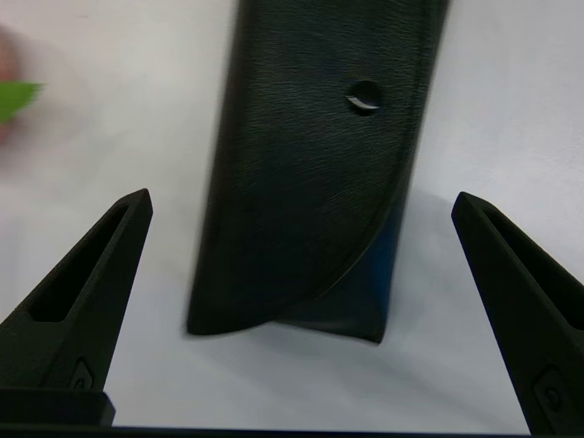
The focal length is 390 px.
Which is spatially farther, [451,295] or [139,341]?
[139,341]

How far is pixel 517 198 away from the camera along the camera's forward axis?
0.189 meters

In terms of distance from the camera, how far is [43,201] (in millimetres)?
233

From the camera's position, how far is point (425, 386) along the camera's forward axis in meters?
0.202

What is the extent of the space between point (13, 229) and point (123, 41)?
0.453 ft

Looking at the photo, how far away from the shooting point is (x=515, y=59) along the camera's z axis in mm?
188

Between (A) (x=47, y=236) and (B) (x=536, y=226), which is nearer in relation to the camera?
(B) (x=536, y=226)

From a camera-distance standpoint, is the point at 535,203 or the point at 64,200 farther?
the point at 64,200

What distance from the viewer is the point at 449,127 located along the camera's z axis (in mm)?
193

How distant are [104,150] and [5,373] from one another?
18.2 centimetres

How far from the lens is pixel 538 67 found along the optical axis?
18.6 centimetres

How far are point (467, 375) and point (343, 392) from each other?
62 mm

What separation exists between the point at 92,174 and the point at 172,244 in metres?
0.066

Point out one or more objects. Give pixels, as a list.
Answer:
- glasses case [312, 177]
- small round snap [364, 97]

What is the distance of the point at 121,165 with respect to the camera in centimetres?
21.9

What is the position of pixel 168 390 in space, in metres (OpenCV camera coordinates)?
(-0.075, 0.104, 0.232)

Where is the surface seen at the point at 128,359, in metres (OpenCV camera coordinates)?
(-0.102, 0.087, 0.236)

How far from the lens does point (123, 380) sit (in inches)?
9.34
